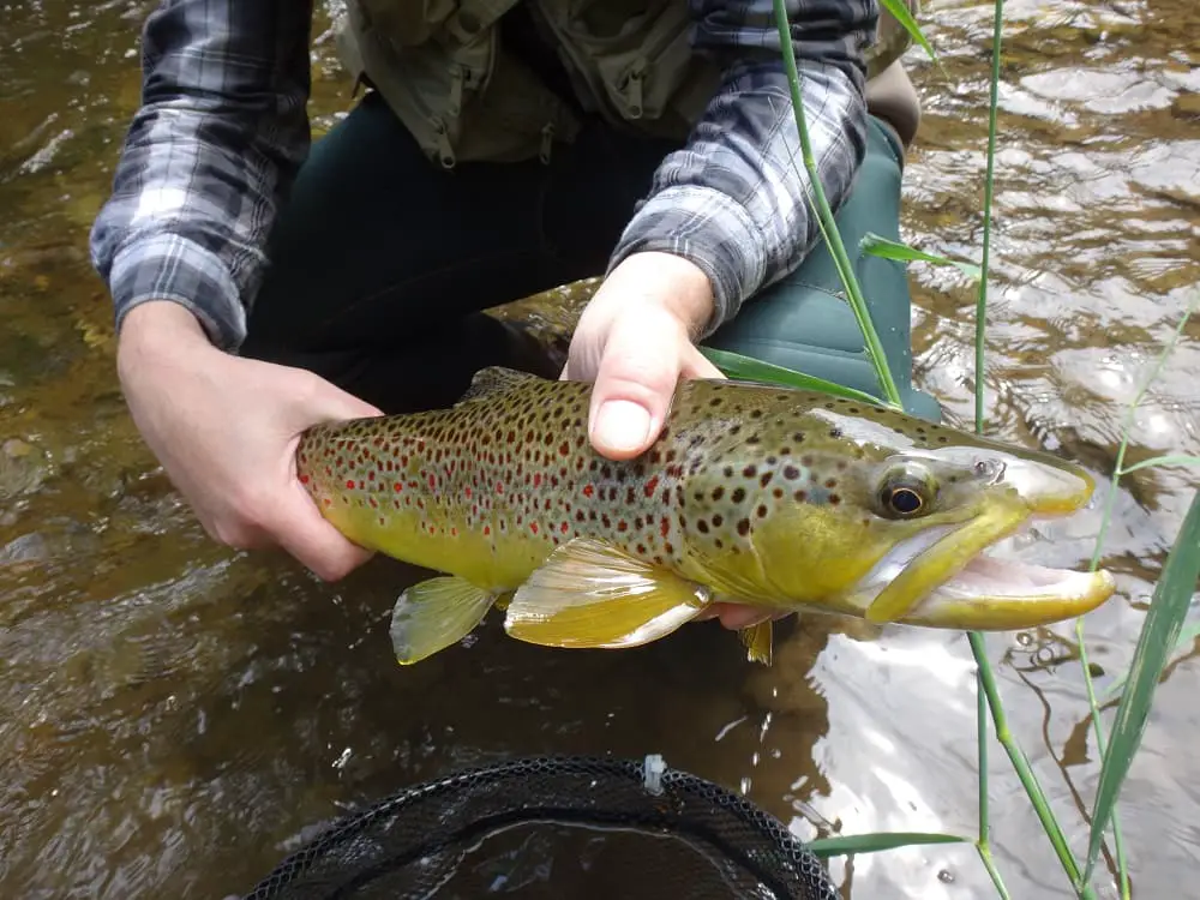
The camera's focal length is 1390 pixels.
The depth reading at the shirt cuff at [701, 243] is 29.7 in.
